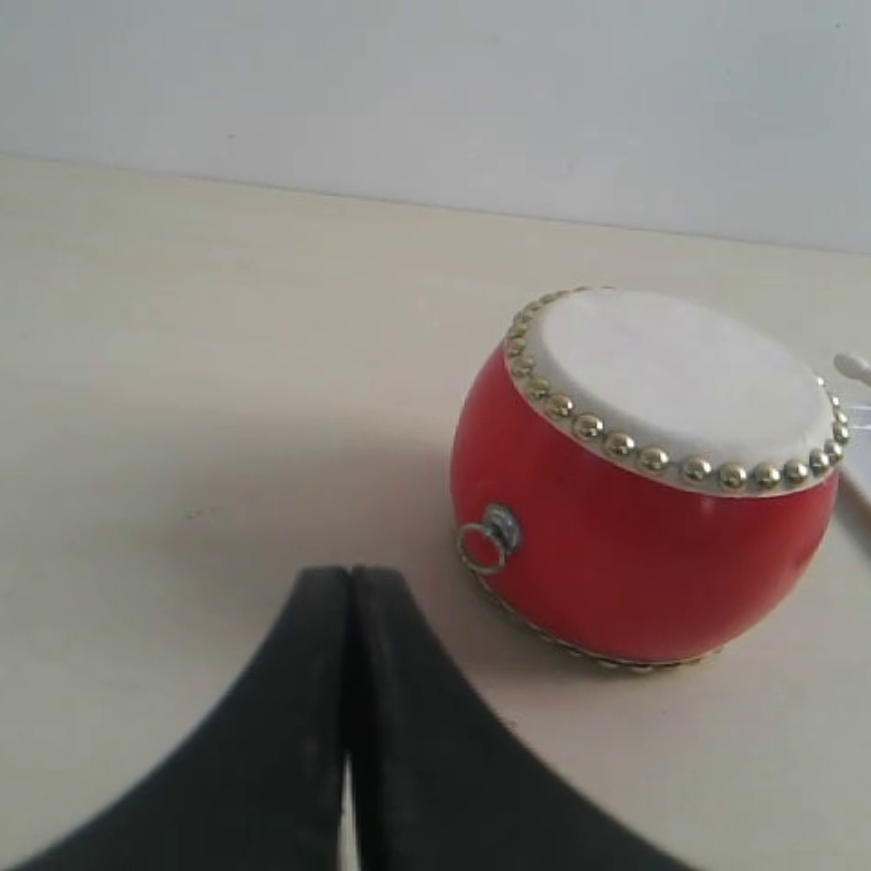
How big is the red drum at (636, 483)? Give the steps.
Real size ~ 14.2 cm
Edges: (563, 644), (715, 312)
Size in pixels = sqrt((715 - 563)**2 + (644 - 312)**2) = 365 px
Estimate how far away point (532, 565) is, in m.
0.316
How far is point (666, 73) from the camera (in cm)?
64.1
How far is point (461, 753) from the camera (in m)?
0.075
